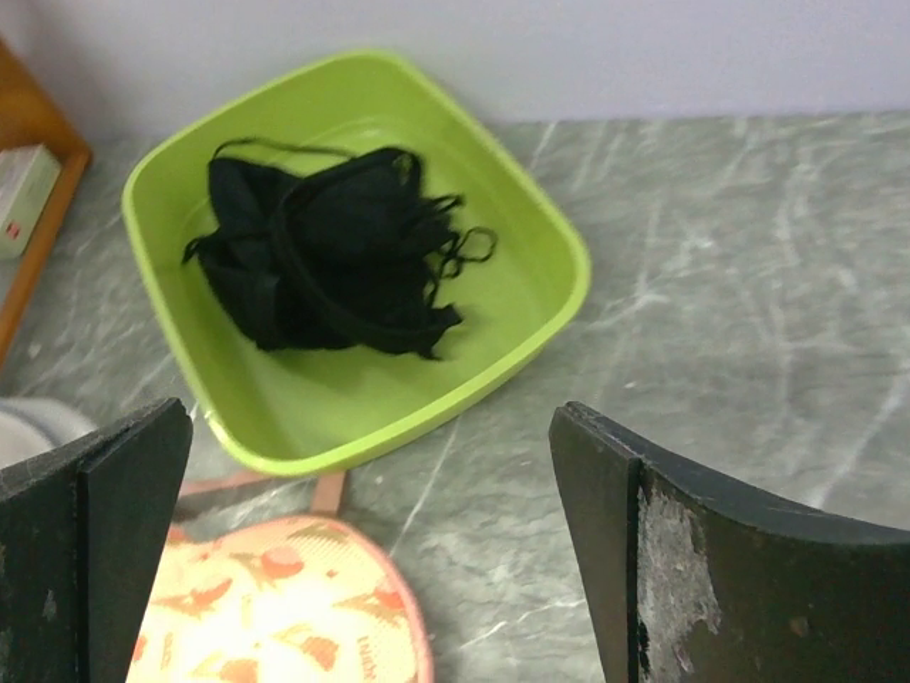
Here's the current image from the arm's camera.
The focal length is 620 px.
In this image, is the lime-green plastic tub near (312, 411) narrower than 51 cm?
yep
